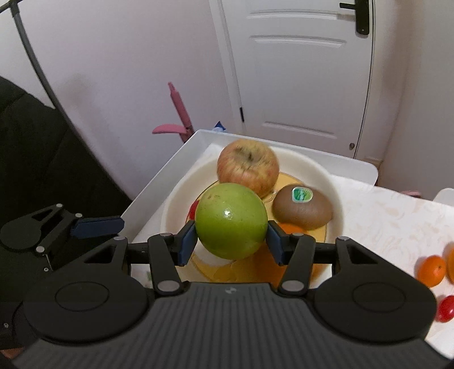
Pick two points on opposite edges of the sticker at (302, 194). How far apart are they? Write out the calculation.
Physical size ≈ 2.2 cm
Opposite edges: (291, 194), (313, 194)
Apparent size = 313 - 291 = 22 px
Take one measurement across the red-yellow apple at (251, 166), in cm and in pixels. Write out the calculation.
Physical size ≈ 6.8 cm
Opposite edges: (220, 154), (278, 177)
Apparent size = √((278 - 220)² + (177 - 154)²) = 62 px
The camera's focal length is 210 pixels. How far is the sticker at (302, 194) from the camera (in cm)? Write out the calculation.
Distance = focal length · physical size / apparent size = 210 · 2.2 / 22 = 21.0 cm
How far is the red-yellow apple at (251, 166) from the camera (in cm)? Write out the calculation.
Distance = focal length · physical size / apparent size = 210 · 6.8 / 62 = 23.0 cm
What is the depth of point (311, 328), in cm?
3.8
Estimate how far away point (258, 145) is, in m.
0.24
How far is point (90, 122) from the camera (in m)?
0.57
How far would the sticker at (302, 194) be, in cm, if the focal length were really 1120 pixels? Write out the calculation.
Distance = focal length · physical size / apparent size = 1120 · 2.2 / 22 = 112.0 cm
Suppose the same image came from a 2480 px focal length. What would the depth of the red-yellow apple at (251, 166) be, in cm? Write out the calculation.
Distance = focal length · physical size / apparent size = 2480 · 6.8 / 62 = 272.0 cm
